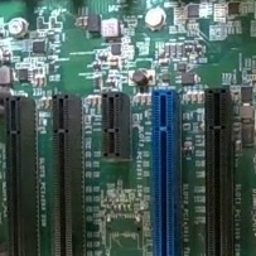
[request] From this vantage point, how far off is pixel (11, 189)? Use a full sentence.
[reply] The depth of pixel (11, 189) is 208 mm.
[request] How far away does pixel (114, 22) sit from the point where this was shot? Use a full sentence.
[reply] The scene depth at pixel (114, 22) is 211 mm.
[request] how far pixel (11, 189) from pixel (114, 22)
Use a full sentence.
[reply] As the crow flies, pixel (11, 189) to pixel (114, 22) is 78 mm.
